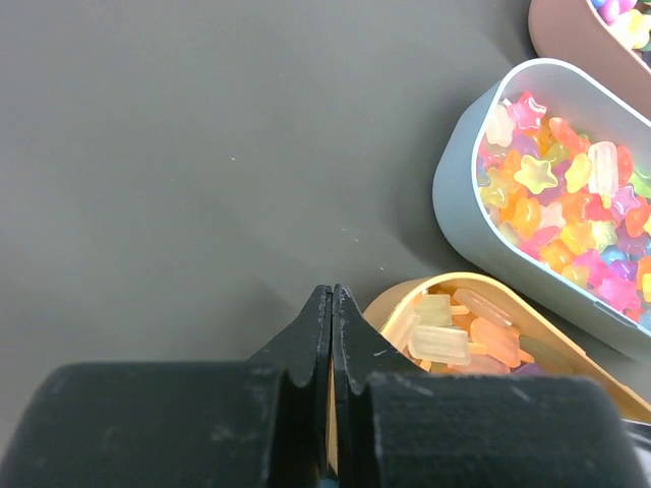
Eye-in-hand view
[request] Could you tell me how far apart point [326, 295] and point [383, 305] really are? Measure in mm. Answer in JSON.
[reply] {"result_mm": 49}
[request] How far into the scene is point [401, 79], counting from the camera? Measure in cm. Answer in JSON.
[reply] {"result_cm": 21.2}
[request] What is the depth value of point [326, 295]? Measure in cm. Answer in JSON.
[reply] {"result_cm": 13.1}
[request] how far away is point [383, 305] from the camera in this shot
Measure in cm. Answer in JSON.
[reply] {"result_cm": 17.2}
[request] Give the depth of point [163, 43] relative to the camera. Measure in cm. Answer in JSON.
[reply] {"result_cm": 18.2}
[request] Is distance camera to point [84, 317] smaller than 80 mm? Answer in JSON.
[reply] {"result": false}
